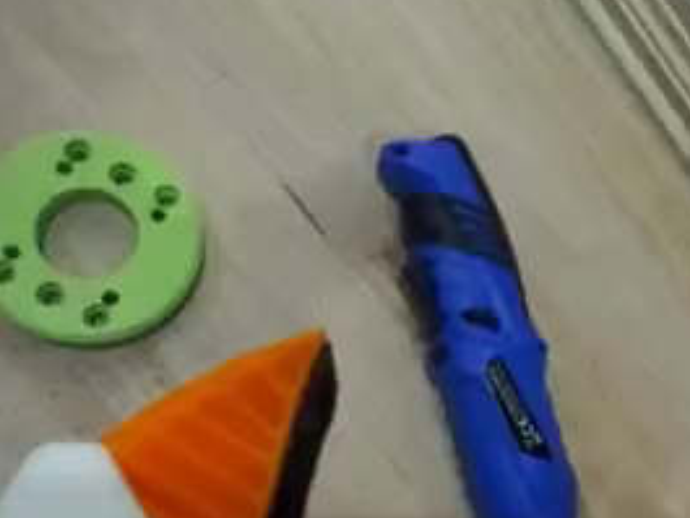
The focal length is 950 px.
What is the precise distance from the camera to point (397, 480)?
43.2 cm

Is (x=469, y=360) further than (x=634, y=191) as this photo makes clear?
No

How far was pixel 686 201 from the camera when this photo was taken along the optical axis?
1.622 ft

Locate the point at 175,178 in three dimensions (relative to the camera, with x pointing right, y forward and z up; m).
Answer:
(-0.069, 0.425, 0.033)

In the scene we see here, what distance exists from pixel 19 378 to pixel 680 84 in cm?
34.3

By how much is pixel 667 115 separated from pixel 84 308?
0.303 meters

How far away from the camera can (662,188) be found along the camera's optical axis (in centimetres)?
49.4

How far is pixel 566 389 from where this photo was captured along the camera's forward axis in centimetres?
45.7

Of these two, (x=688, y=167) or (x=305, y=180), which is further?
(x=688, y=167)

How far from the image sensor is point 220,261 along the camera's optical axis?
44.1 centimetres

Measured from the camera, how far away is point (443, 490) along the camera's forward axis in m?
0.435

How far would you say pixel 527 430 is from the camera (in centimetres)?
40.2

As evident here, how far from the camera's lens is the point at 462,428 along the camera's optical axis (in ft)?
1.362

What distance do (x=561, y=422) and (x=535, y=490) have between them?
6.3cm

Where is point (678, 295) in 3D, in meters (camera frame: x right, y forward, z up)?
(0.175, 0.481, -0.019)

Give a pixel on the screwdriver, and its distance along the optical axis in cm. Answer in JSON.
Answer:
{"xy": [477, 368], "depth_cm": 40.9}

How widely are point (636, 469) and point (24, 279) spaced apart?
0.945 feet

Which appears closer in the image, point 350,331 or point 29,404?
point 29,404
